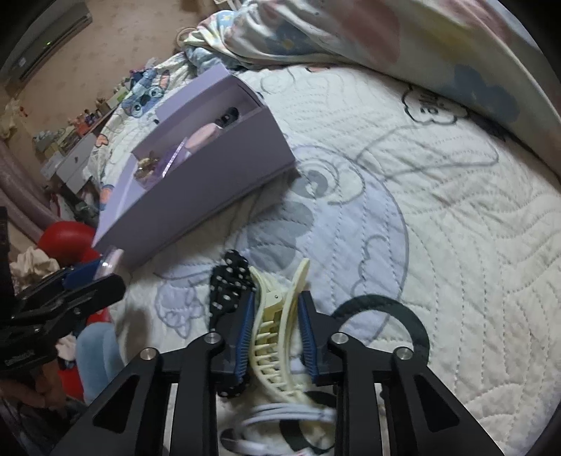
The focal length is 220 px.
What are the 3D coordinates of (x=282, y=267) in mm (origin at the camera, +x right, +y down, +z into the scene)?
(4, 19, 145)

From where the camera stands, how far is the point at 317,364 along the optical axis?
0.064 m

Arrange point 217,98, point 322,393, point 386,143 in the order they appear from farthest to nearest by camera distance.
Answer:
point 217,98 > point 386,143 > point 322,393

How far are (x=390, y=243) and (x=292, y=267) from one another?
67 mm

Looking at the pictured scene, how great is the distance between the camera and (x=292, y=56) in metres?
0.322

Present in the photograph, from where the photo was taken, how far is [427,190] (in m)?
0.132

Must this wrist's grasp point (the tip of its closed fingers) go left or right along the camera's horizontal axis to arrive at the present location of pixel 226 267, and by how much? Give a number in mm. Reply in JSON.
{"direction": "left", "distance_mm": 35}

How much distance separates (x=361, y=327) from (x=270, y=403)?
0.069m

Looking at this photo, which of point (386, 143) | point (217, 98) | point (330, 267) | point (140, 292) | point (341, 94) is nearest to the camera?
point (330, 267)

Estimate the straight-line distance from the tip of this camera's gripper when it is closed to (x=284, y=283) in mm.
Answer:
13

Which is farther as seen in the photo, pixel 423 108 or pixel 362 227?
pixel 423 108

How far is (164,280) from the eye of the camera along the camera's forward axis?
0.181 metres

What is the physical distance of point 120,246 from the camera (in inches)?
7.04

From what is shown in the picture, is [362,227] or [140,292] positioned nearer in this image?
[362,227]

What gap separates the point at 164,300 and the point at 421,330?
19.6 centimetres

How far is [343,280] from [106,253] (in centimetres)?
17.1

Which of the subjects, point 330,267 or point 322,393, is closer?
point 322,393

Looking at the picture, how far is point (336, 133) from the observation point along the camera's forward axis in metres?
0.187

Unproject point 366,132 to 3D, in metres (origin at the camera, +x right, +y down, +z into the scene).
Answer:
(0.085, -0.102, 0.175)

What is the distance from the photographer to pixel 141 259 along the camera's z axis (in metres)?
0.202

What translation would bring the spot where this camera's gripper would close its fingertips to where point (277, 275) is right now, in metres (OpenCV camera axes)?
(0.000, -0.012, 0.014)

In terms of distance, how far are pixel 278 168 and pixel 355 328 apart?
0.133 meters

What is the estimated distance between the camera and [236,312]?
9.5 cm

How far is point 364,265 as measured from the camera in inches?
5.03

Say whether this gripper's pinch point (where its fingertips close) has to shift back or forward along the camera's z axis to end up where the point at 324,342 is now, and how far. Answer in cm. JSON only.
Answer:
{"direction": "back", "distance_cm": 5.5}

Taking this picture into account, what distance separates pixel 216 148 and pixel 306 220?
0.277 ft

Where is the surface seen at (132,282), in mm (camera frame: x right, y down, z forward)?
(-157, 47, 194)
